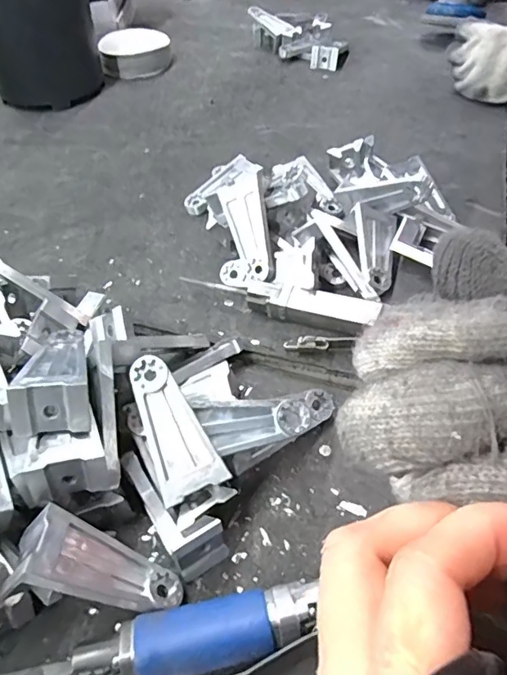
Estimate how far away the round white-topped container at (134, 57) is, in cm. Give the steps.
Endpoints: (98, 54), (172, 54)
Real size: about 12.3 cm
Size in pixels = 172 - 98 = 74 px
Focal length: about 520 px
Distance from the camera = focal length * real size / size in pixels = 520 * 12.3 / 74 = 86.4 cm
